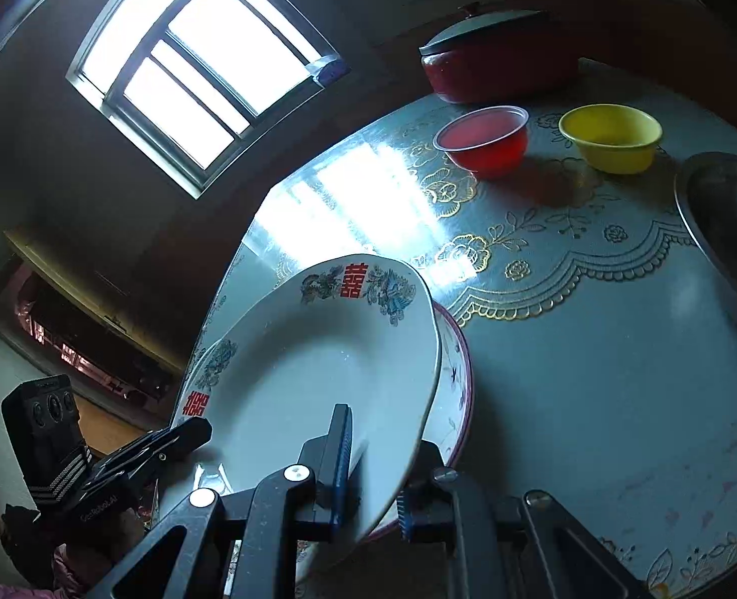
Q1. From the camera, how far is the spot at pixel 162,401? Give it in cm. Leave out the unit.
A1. 266.5

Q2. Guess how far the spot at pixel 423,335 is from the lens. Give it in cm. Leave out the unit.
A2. 11.7

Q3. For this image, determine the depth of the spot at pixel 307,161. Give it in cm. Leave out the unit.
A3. 142.0

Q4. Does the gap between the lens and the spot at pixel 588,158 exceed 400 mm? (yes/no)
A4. No

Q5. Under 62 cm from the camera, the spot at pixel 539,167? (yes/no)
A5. Yes

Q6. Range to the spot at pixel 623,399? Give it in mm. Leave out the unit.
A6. 128

